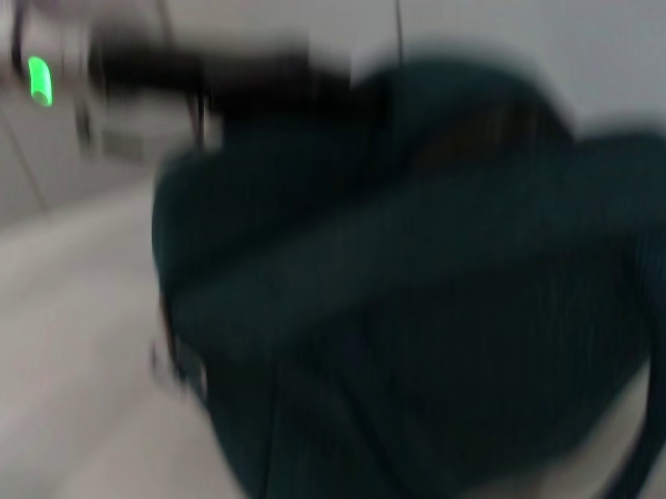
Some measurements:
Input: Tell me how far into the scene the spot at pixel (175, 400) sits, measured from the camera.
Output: The distance from the camera to the spot at pixel (175, 400) is 0.428 m.
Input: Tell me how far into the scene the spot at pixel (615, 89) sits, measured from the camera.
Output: The distance from the camera to the spot at pixel (615, 89) is 0.494 m.
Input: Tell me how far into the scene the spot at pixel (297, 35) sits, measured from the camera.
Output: The distance from the camera to the spot at pixel (297, 35) is 0.849 m.
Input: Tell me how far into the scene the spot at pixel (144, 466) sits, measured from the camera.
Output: The distance from the camera to the spot at pixel (144, 466) is 0.385 m.
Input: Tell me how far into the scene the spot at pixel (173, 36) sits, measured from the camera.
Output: The distance from the camera to the spot at pixel (173, 36) is 1.318 m.
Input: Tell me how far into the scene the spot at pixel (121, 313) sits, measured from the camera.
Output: The distance from the camera to the spot at pixel (121, 313) is 0.534 m.
